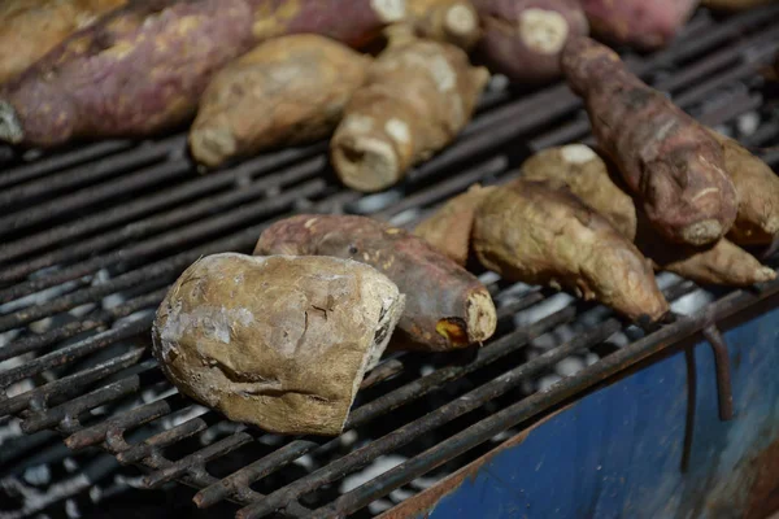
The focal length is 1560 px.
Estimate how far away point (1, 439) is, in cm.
95.5
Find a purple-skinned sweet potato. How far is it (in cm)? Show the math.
Position in the image: (408, 266)
Edge pixels: (283, 219), (494, 328)
Apparent span = √((494 − 283)² + (328 − 219)²) = 237 px
True span ≈ 13.0 cm
Distance from the camera = focal length × true span / apparent span = 1560 × 13.0 / 237 = 85.6 cm
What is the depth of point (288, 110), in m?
1.033
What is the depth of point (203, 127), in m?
1.022
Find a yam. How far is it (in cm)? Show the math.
Position in the image: (277, 336)
Edge pixels: (155, 341), (391, 331)
Apparent span = √((391 − 155)² + (341 − 331)²) = 236 px
True span ≈ 12.0 cm
Distance from the camera = focal length × true span / apparent span = 1560 × 12.0 / 236 = 79.3 cm
